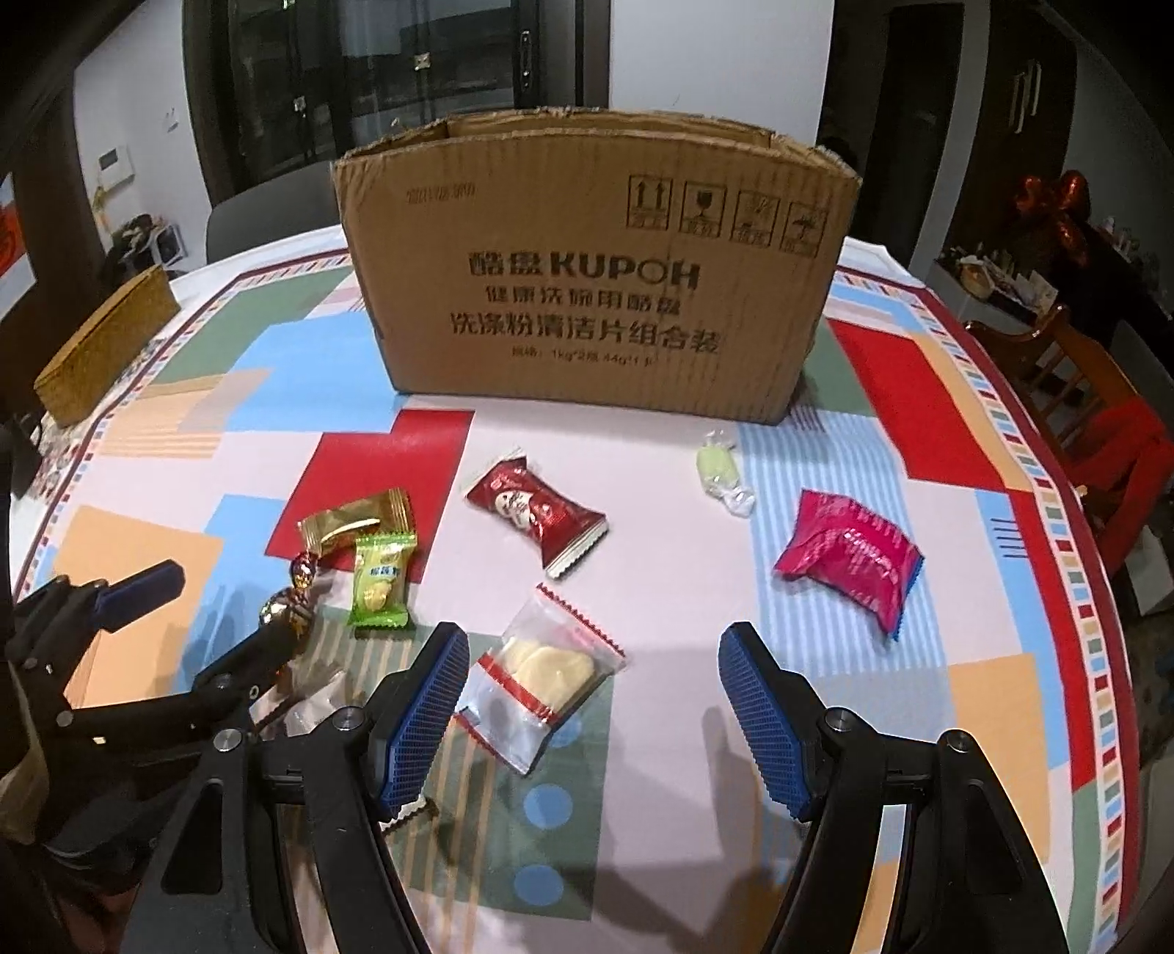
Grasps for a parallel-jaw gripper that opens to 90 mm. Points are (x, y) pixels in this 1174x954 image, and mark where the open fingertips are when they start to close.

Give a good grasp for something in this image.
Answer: [[821, 623], [858, 500]]

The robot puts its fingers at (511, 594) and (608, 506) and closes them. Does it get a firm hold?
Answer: No

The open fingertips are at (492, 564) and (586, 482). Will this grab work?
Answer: Yes

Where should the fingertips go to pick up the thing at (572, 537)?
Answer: [[495, 547], [569, 489]]

